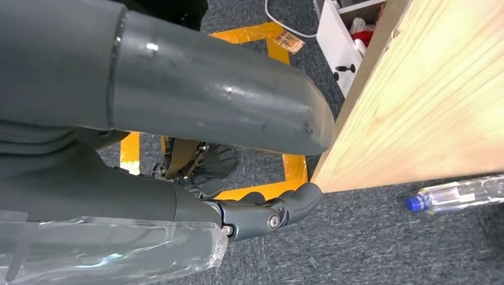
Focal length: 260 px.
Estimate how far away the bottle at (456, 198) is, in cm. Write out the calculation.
Real span ≈ 5.6 cm
Endpoints: (453, 182), (458, 209)
Apparent span = √((458 − 453)² + (209 − 182)²) = 27 px
Distance = focal length × real span / apparent span = 260 × 5.6 / 27 = 53.9 cm
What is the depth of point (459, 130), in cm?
24.7
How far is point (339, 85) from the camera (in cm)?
66.6
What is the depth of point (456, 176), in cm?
57.1
